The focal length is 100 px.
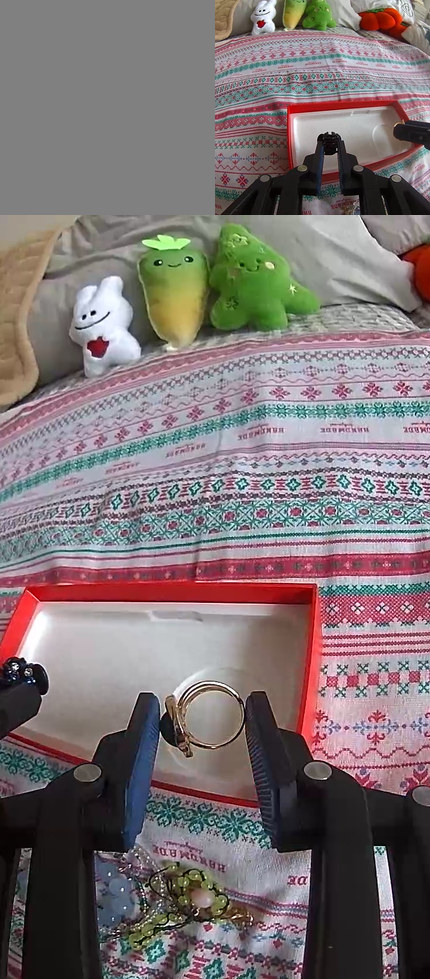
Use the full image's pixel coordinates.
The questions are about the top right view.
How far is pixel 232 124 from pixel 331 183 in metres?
0.190

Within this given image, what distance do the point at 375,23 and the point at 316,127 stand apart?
0.765 meters

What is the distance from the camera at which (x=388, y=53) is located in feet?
1.230

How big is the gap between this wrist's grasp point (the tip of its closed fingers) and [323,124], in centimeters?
3.8

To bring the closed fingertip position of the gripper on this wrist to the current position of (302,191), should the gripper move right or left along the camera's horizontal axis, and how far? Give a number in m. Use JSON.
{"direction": "left", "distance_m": 0.024}

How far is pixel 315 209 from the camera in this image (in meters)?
0.115

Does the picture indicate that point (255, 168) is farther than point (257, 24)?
No

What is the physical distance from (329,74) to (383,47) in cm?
30.8

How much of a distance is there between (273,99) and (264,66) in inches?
5.56

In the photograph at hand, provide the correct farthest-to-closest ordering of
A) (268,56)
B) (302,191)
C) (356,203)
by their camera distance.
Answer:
(268,56) → (356,203) → (302,191)

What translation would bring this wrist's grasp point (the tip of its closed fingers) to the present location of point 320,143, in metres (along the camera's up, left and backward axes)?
(0.005, 0.013, 0.020)

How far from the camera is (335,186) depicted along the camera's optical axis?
0.139 m

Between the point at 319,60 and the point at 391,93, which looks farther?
the point at 319,60

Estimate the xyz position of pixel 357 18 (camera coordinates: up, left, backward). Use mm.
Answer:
(563, -201, -581)

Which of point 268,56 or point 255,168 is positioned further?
point 268,56

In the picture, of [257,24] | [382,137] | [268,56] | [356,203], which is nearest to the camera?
[356,203]

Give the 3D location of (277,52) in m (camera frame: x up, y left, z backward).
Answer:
(0.157, 0.132, -0.307)

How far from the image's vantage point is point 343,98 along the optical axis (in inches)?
9.32

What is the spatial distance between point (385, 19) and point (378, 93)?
62.7cm

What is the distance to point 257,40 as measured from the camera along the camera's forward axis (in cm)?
31.3

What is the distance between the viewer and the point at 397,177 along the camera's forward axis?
0.057 m

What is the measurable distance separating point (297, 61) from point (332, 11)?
458mm

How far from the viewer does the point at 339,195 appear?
13.0 centimetres

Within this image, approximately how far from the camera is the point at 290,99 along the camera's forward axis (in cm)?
21.7

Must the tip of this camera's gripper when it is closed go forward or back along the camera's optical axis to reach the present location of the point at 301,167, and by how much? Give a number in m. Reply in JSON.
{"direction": "back", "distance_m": 0.053}

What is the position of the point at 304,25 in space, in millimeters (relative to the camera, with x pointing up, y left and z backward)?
(386, 92, -472)

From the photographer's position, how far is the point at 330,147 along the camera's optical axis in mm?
112
